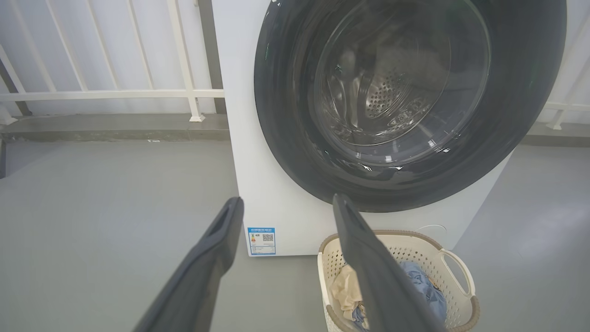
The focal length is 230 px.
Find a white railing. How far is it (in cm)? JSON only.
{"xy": [115, 93], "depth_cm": 100.3}
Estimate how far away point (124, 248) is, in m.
0.611
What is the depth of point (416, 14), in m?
0.334
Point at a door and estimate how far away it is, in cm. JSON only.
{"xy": [286, 139], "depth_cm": 38.8}
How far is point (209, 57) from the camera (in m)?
0.956
